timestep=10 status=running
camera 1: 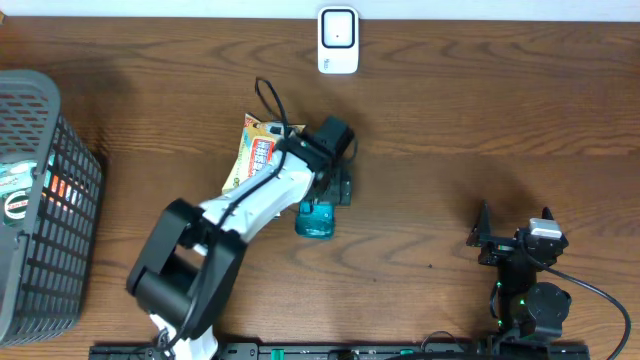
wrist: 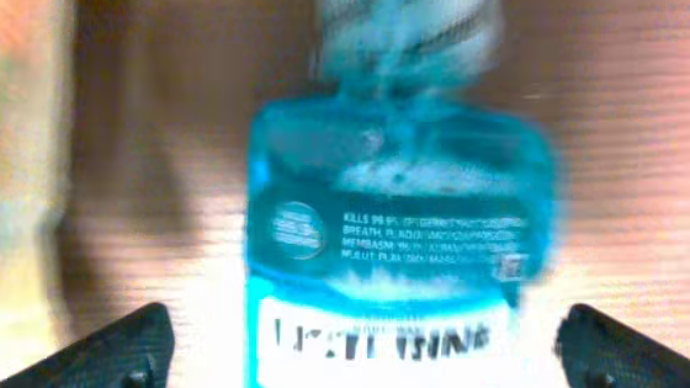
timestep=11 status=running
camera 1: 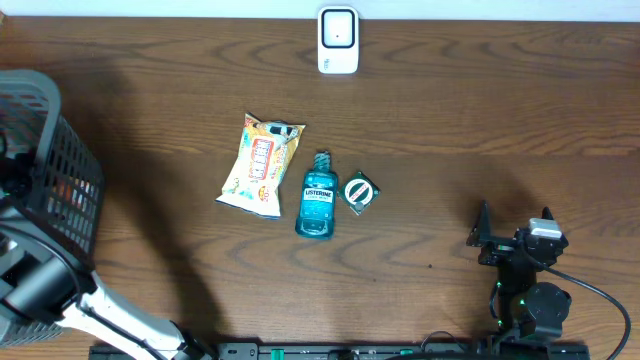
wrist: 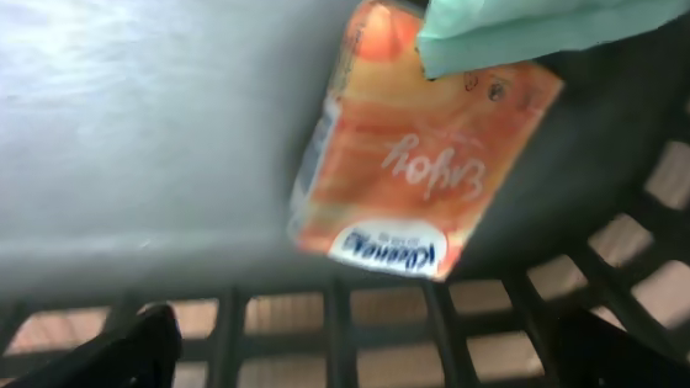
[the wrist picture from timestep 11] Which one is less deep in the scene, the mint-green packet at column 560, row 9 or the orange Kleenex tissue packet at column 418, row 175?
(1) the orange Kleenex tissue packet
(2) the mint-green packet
2

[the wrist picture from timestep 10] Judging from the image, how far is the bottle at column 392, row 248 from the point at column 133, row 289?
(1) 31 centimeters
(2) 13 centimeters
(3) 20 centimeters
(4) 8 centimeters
4

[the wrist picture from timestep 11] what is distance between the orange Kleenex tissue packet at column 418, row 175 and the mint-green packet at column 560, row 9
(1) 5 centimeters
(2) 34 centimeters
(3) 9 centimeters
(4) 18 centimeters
1

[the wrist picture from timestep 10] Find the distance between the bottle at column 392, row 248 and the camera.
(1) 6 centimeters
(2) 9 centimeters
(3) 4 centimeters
2

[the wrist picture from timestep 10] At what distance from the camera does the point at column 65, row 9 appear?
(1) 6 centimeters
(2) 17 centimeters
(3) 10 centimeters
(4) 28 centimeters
3

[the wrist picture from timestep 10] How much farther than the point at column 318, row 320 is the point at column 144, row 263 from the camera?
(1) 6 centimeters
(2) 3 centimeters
2

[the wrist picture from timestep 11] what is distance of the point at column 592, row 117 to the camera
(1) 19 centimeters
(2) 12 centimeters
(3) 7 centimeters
2

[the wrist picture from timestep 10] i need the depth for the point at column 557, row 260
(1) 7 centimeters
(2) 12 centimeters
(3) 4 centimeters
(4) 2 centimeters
2

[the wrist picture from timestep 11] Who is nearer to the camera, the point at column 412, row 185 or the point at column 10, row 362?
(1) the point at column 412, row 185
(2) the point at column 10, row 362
1

